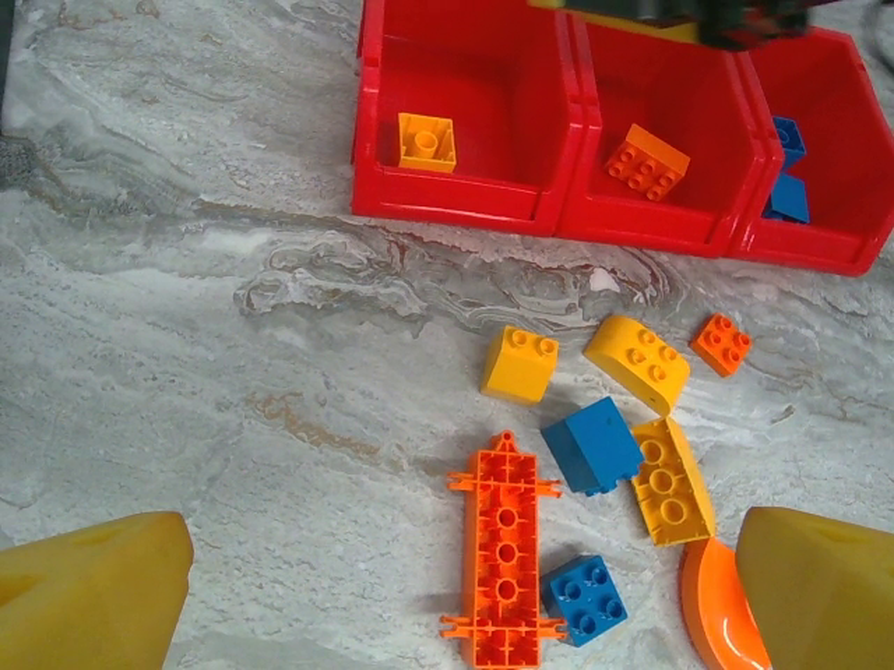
how wide the small orange brick near (721,344) is? Answer in m.

0.032

the depth at the tabletop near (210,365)? Answer in m.

0.276

Depth comparison between the yellow-orange square brick near (426,140) and the long orange brick near (503,552): which is farther?

yellow-orange square brick

Compute the norm of the vector from the tabletop to the three-compartment tray near (461,210). Answer in m.

0.158

